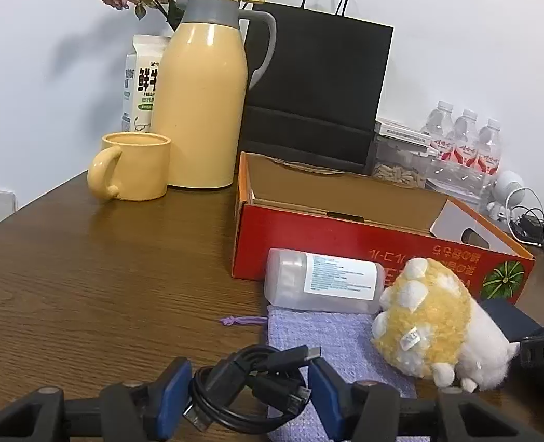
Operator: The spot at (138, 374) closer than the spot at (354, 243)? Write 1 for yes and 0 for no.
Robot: 1
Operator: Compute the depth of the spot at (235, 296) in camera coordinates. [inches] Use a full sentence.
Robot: The spot at (235, 296) sits 12 inches from the camera.
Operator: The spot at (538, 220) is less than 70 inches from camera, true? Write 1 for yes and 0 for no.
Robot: 1
